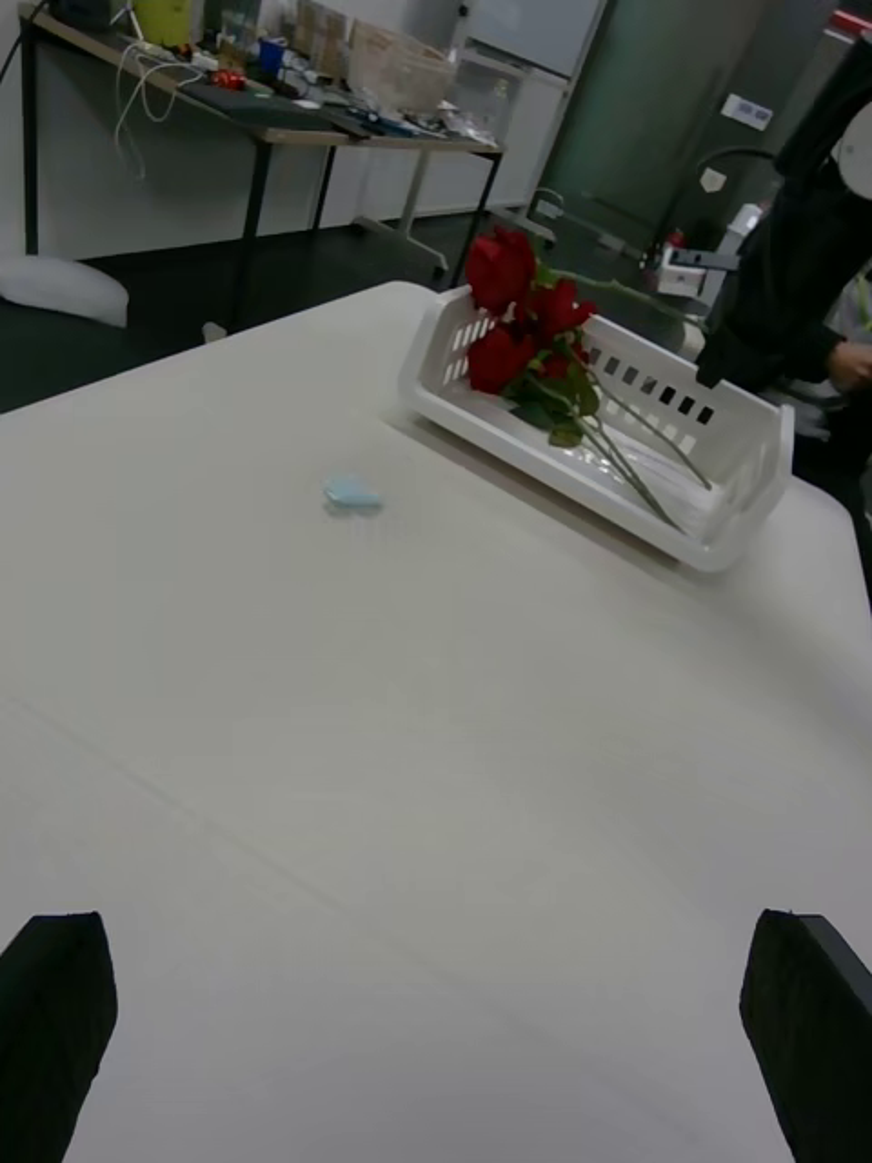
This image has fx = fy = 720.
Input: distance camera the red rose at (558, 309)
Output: approximately 77.4 centimetres
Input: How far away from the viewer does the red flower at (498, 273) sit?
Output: approximately 71.0 centimetres
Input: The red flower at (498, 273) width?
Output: approximately 7.0 centimetres
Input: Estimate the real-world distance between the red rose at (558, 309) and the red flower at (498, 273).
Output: approximately 9.7 centimetres
